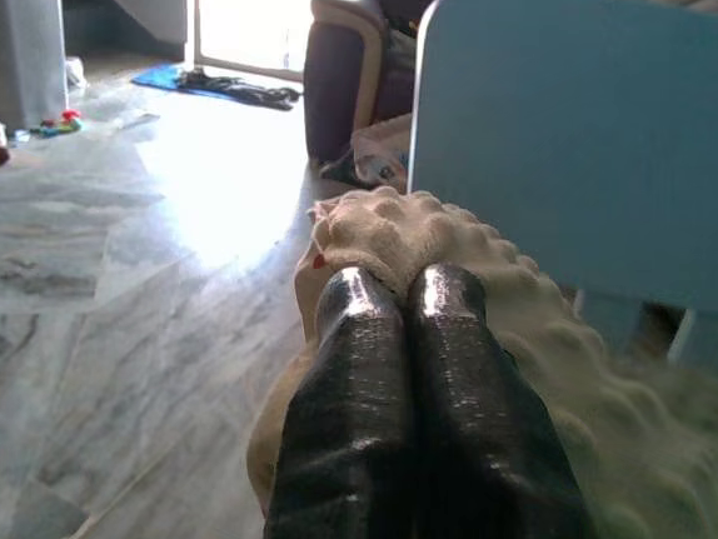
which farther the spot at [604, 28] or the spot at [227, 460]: the spot at [227, 460]
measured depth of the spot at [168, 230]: 1.227 m
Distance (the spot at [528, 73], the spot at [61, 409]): 0.785 m
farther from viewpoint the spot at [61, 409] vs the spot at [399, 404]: the spot at [61, 409]
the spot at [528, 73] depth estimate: 0.324 m
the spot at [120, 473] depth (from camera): 0.696 m
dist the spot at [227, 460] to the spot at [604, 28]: 0.694 m
